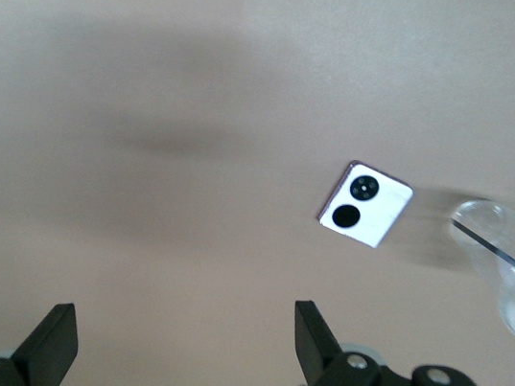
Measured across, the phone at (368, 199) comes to 80 millimeters.
